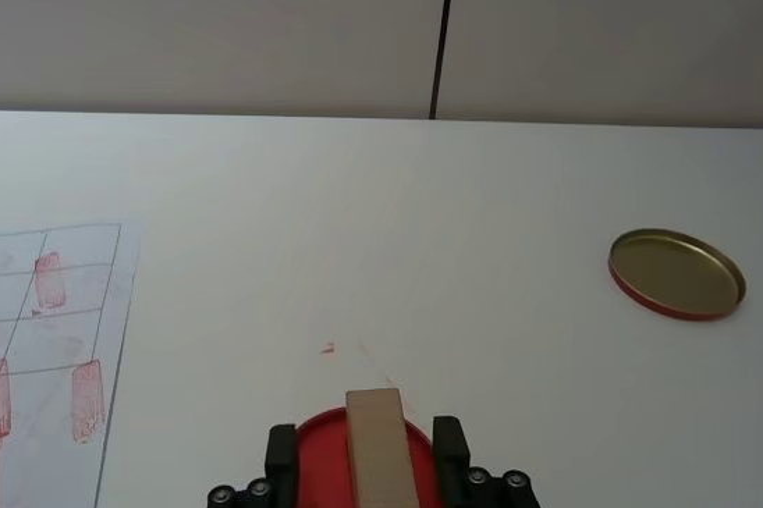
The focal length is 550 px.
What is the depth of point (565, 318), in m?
0.264
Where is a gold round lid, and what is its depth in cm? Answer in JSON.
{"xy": [674, 272], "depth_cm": 28.0}
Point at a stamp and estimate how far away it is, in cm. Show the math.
Location: (379, 466)
Edge pixels: (352, 474), (412, 467)
Size in pixels = sqrt((412 - 352)^2 + (474 - 467)^2) = 60 px
Real size ≈ 1.7 cm
Distance = focal length * real size / size in pixels = 550 * 1.7 / 60 = 15.6 cm
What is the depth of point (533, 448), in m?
0.222
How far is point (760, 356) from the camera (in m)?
0.252
